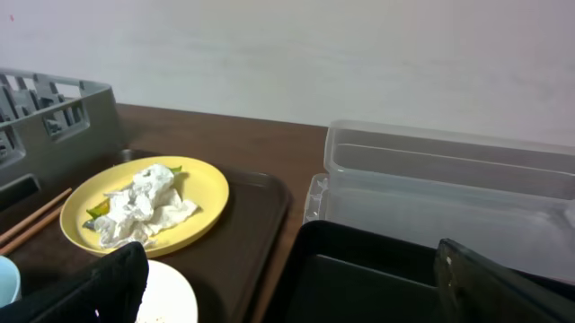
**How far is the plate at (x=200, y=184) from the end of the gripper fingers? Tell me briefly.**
320 millimeters, roughly.

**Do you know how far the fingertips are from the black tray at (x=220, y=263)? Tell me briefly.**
I estimate 221 millimeters.

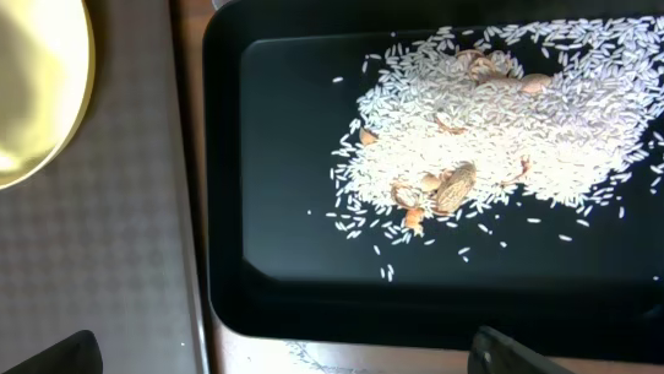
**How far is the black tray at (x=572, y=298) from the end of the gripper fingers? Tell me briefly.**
224 millimeters, roughly.

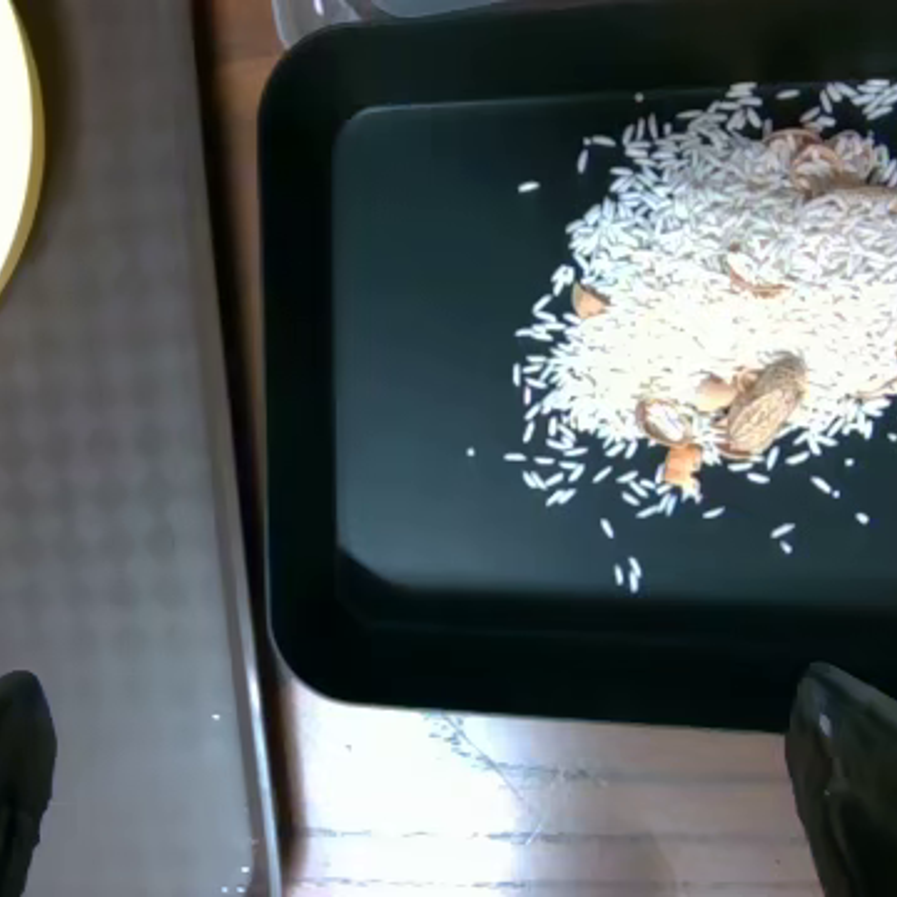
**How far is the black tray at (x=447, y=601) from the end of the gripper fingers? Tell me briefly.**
170 millimeters, roughly.

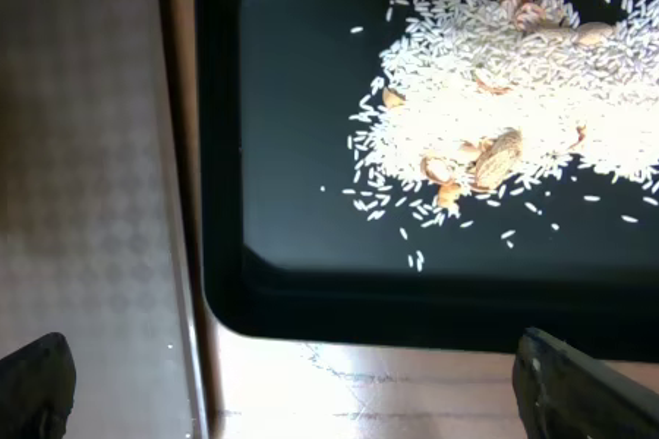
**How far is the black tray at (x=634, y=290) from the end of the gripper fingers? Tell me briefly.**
222 millimeters, roughly.

